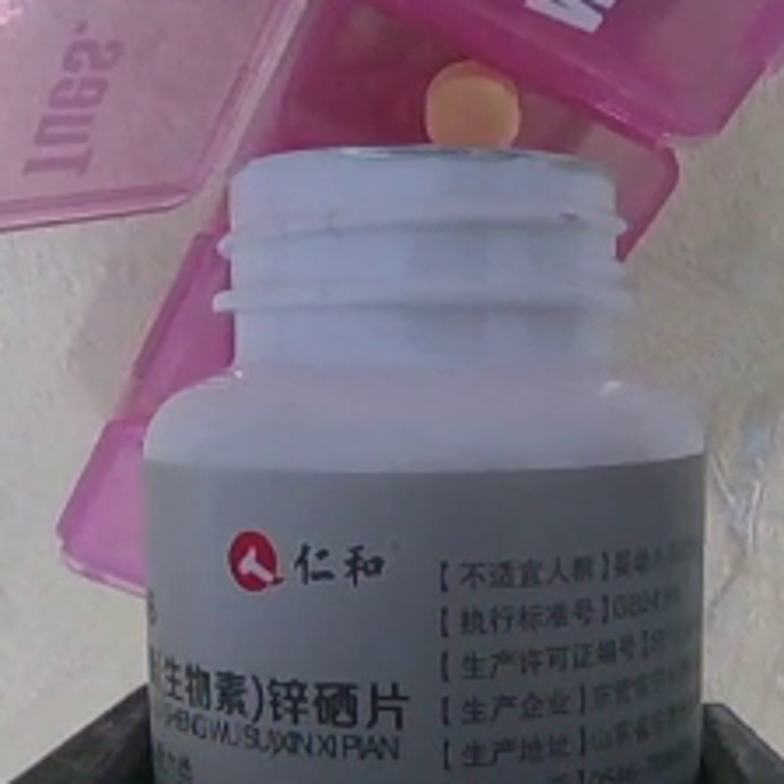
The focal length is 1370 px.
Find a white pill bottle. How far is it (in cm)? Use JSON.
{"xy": [425, 523], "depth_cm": 10.1}
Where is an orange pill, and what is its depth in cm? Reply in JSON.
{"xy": [470, 103], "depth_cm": 13.6}
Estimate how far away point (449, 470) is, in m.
0.101
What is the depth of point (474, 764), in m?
0.104
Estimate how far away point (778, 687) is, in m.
0.221
